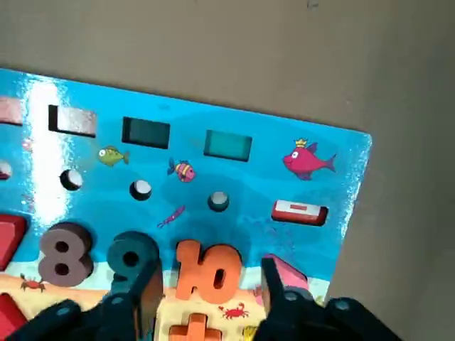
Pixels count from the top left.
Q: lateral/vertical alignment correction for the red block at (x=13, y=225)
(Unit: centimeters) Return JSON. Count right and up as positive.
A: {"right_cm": -11.5, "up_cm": 2.3}
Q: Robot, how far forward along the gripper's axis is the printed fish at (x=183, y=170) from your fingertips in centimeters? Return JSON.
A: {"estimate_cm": 1.1}
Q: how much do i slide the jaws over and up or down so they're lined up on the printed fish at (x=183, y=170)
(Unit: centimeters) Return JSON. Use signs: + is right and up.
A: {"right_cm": -1.7, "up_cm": 5.5}
